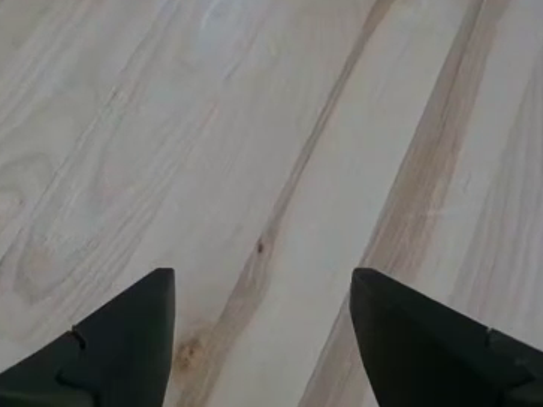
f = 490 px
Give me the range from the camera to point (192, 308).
approximately 20.2 cm
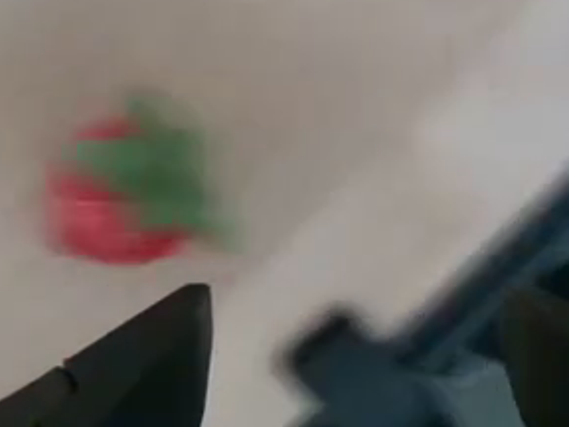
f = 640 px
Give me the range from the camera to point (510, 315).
approximately 10.1 cm
